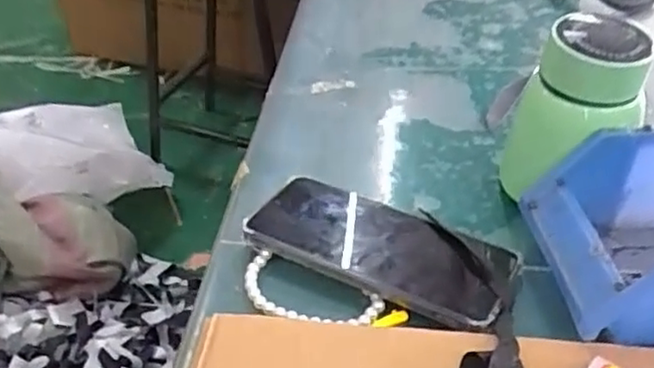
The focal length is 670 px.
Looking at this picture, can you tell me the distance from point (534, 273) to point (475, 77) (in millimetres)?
273

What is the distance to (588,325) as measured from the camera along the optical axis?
35.3cm

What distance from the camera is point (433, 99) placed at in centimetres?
63.5

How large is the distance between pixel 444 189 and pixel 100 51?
2.15 metres

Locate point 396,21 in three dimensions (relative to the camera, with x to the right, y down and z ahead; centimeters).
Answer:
(7.1, -16.5, 71.8)

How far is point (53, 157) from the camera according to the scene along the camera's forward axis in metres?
1.44

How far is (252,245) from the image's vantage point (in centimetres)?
42.2

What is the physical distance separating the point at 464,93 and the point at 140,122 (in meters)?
1.73

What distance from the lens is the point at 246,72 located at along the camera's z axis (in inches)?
80.95

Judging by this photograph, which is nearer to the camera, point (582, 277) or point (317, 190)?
point (582, 277)

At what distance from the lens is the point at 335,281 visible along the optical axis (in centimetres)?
40.8

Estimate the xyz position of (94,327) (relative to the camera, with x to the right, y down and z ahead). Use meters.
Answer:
(-0.435, 0.269, 1.229)

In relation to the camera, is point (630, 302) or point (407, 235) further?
point (407, 235)

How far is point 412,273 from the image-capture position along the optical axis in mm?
395

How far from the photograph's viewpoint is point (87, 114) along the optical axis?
5.950 ft

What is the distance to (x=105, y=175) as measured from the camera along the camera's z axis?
1455 mm

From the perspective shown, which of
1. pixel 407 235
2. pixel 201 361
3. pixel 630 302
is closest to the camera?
pixel 630 302

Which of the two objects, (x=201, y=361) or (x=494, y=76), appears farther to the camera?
(x=494, y=76)

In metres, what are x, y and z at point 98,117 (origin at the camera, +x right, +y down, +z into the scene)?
(-0.622, -0.174, 1.855)

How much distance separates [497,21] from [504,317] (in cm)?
45.3

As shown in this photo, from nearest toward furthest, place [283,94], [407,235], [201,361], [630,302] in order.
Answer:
[630,302] → [201,361] → [407,235] → [283,94]

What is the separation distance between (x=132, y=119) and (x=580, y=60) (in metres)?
1.94

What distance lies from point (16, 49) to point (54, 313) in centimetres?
161.7
